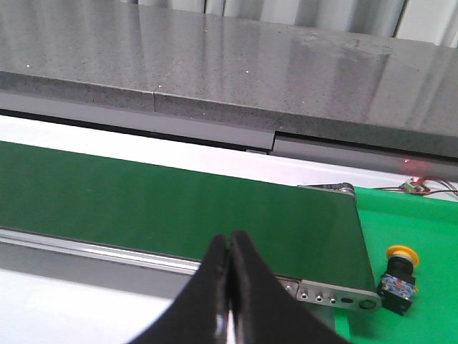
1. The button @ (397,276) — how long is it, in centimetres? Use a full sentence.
The estimate for the length of the button @ (397,276) is 8.1 cm.
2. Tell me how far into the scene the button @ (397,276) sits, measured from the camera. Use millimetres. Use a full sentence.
The distance from the camera to the button @ (397,276) is 412 mm.
